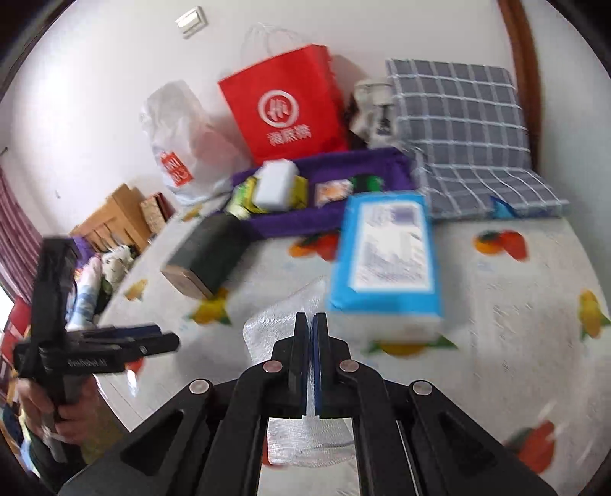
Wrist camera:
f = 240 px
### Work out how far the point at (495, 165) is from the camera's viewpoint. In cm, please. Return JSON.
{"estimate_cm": 30.0}

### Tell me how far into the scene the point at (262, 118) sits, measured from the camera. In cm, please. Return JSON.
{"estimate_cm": 44.0}

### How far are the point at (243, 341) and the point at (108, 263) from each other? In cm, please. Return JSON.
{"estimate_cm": 114.5}

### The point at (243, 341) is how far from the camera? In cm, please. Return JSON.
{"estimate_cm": 24.7}

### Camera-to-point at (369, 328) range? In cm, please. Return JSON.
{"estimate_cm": 18.4}

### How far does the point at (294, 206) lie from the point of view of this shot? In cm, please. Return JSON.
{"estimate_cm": 37.8}

